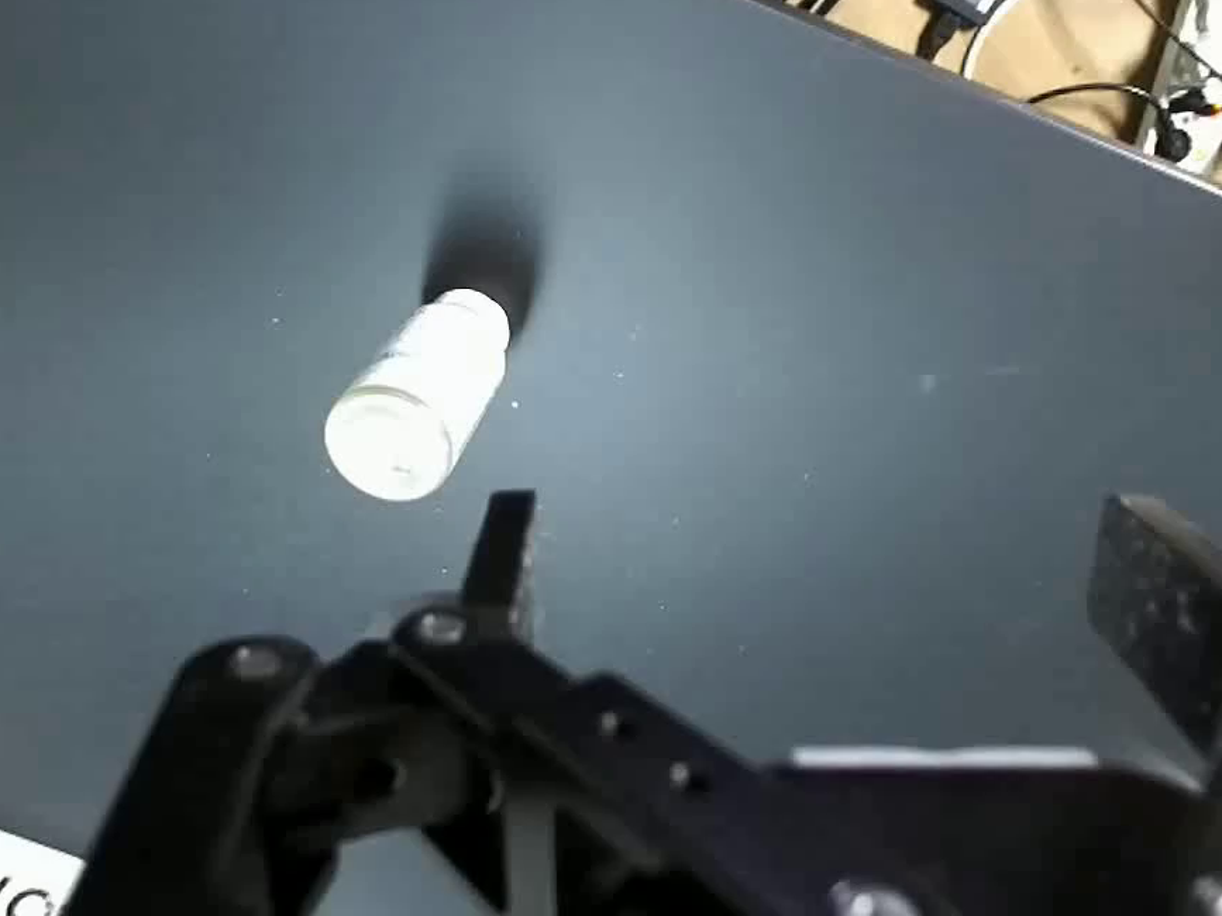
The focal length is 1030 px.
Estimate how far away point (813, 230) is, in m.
0.441
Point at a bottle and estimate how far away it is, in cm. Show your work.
Pixel: (402, 420)
Edge pixels: (378, 355), (471, 432)
Size in pixels = sqrt((471 - 378)^2 + (432 - 355)^2) = 121 px
Real size: about 4.7 cm
Distance from the camera = focal length * real size / size in pixels = 1030 * 4.7 / 121 = 40.0 cm
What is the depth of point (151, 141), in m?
0.457
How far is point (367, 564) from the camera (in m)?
0.560
